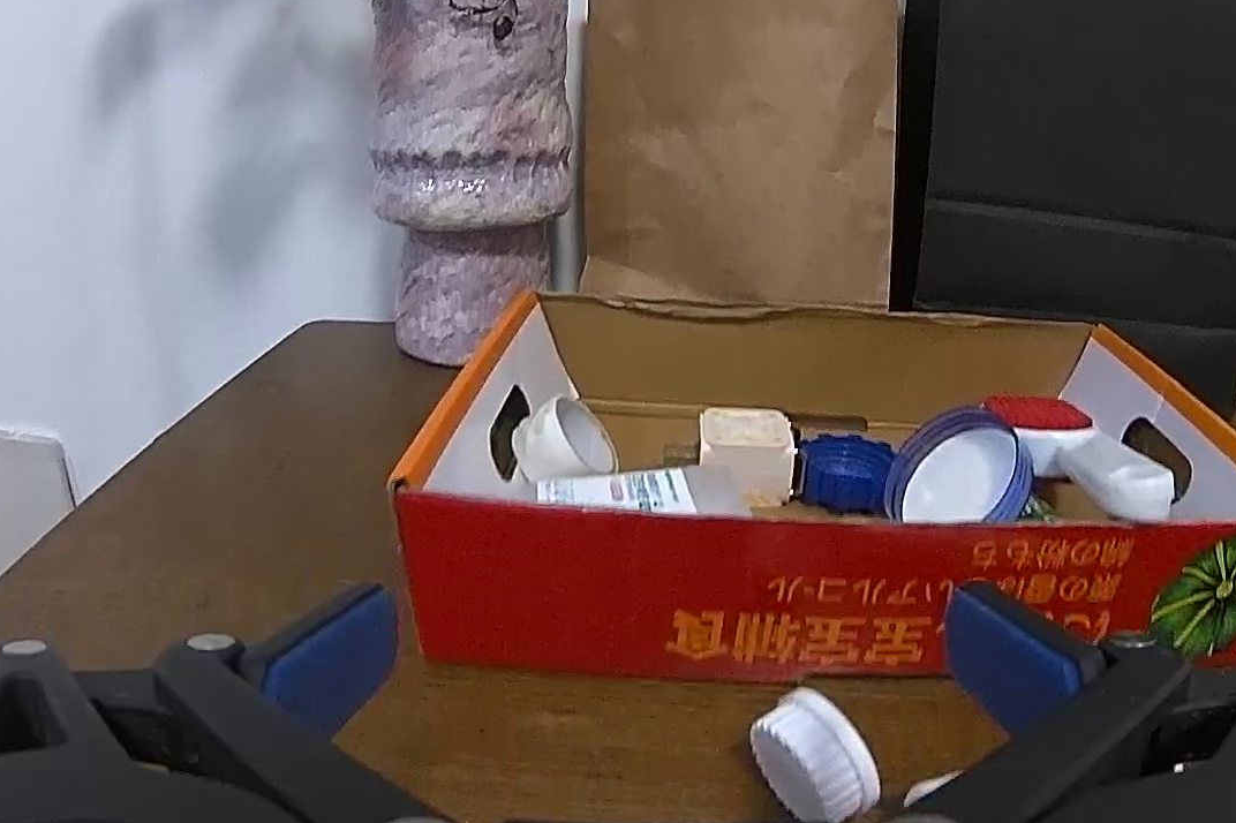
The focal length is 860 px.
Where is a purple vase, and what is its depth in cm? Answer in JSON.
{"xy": [469, 141], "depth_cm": 47.6}
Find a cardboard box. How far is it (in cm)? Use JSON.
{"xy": [783, 594], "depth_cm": 25.9}
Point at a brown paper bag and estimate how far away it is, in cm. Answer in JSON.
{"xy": [738, 120], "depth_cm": 52.3}
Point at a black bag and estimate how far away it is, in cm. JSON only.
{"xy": [1091, 105], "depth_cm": 46.2}
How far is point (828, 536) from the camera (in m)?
0.249
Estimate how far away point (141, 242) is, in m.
0.645
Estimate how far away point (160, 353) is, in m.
0.682
